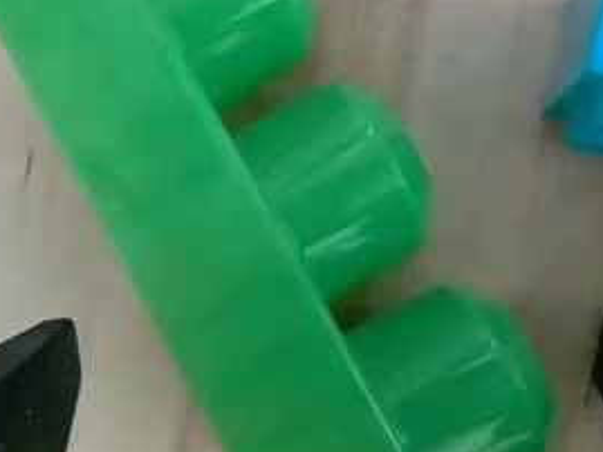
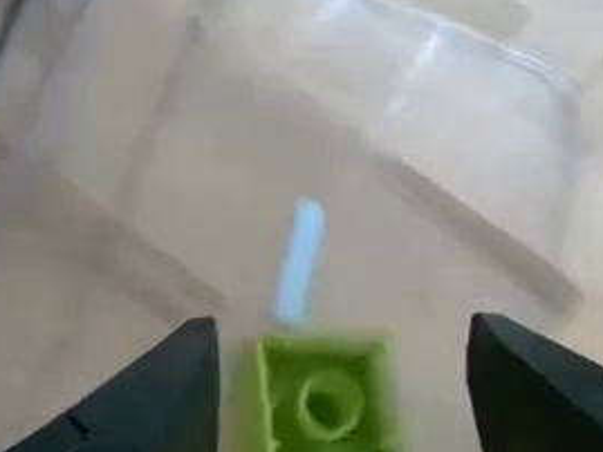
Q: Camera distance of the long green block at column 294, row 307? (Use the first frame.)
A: I'd estimate 8.0 cm.
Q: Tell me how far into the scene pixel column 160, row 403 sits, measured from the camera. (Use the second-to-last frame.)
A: I'd estimate 11.6 cm.
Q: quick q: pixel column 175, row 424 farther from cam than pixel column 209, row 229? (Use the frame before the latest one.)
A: yep
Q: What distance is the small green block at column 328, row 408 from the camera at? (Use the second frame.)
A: It's about 20.4 cm away.
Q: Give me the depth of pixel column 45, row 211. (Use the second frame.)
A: Its depth is about 22.4 cm.
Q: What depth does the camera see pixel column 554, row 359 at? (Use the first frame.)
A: Approximately 10.7 cm.
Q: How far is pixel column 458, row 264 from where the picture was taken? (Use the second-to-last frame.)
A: It's about 10.9 cm away.
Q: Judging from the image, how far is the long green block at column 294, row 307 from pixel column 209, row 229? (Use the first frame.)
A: The distance is about 1.3 cm.
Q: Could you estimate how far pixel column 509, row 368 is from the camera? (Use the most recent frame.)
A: That's 8.9 cm.
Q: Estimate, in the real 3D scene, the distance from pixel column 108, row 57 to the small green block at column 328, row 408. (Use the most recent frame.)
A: About 13.6 cm.
